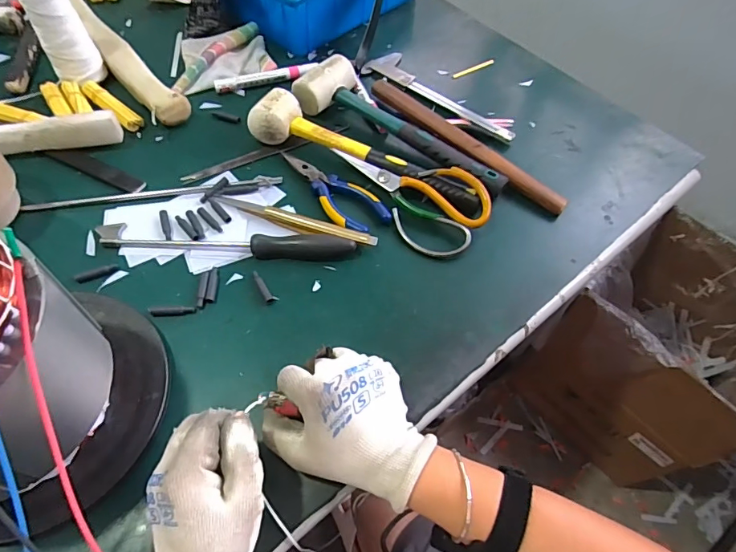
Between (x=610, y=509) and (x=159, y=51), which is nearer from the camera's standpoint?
(x=159, y=51)

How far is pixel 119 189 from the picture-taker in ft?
1.65

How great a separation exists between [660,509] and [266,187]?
120.3 centimetres

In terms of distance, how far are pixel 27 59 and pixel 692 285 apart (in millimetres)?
1318

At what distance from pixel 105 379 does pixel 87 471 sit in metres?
0.07

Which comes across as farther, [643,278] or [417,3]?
[643,278]

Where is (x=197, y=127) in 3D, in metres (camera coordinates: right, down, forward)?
(-0.213, -0.184, 0.562)

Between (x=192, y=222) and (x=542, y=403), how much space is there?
982 millimetres

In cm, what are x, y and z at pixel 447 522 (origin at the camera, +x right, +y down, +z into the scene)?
(5.5, 17.2, 31.6)

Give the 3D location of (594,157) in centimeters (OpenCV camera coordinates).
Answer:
(28.4, -14.9, 57.4)

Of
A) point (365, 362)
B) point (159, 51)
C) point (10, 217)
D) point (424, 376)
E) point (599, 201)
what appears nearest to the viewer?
point (365, 362)

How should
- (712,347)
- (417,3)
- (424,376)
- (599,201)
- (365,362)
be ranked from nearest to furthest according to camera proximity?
1. (365,362)
2. (424,376)
3. (599,201)
4. (417,3)
5. (712,347)

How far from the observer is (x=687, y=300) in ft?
3.54

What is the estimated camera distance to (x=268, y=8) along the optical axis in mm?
629

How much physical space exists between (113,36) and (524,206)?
0.58 meters

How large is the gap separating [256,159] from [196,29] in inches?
11.38

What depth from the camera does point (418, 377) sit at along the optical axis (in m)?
0.41

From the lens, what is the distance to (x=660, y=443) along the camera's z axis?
909 millimetres

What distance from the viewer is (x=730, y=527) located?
110.1cm

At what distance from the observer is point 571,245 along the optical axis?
500 millimetres

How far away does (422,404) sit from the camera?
15.53 inches

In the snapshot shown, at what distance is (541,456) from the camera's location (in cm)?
111.4

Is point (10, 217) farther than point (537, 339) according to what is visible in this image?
No
